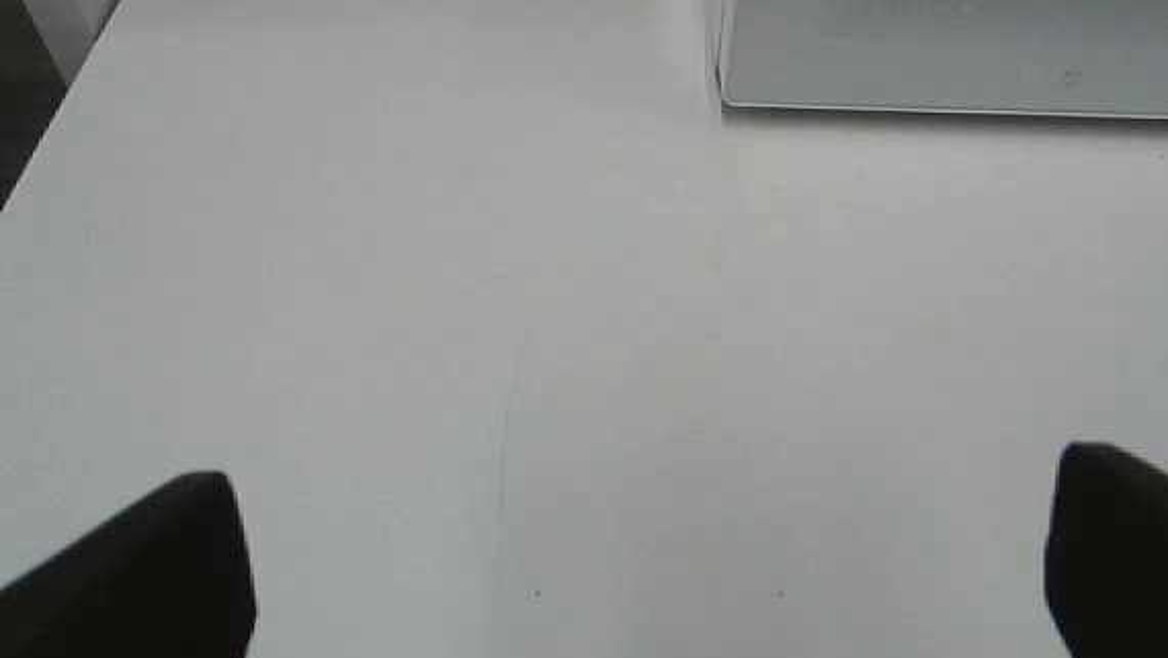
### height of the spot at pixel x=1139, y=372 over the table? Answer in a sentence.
The spot at pixel x=1139, y=372 is 0 mm above the table.

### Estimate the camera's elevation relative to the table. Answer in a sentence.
The camera is 367 mm above the table.

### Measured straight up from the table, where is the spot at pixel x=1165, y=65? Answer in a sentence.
Relative to the table, the height of the spot at pixel x=1165, y=65 is 49 mm.

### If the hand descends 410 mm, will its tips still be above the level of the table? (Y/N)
N

